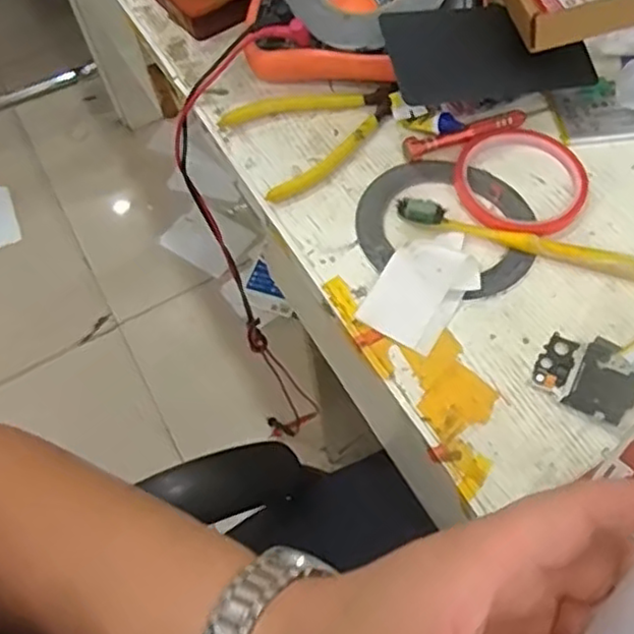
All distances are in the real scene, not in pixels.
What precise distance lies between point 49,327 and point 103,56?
0.598 m

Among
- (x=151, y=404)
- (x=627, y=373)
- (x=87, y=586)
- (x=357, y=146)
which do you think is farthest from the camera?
(x=151, y=404)

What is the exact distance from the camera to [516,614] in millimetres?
249

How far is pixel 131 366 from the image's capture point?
53.69 inches

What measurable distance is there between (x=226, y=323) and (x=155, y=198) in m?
0.332

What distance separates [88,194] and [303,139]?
1.115 metres

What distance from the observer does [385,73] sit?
0.479 meters

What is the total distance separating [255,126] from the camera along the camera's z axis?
0.514m

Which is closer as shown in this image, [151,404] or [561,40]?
[561,40]

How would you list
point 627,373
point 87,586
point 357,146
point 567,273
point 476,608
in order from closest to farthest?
point 476,608
point 87,586
point 627,373
point 567,273
point 357,146

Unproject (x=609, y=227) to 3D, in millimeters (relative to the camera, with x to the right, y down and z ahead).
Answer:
(197, -60, 449)

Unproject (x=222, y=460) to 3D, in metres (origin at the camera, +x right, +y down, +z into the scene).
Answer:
(-0.067, 0.102, 0.528)

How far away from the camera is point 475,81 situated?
0.509m

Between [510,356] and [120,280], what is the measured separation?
3.659ft

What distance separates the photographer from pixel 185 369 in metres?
1.381

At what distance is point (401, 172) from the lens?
48.1 cm

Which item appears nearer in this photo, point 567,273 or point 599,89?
point 567,273

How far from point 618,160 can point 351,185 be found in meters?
0.196

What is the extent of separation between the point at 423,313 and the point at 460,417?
0.221 feet

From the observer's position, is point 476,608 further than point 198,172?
No

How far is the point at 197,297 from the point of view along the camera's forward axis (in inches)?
54.46

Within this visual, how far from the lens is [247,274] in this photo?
54.05 inches

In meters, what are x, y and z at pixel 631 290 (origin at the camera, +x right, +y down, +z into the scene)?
(0.200, -0.017, 0.426)
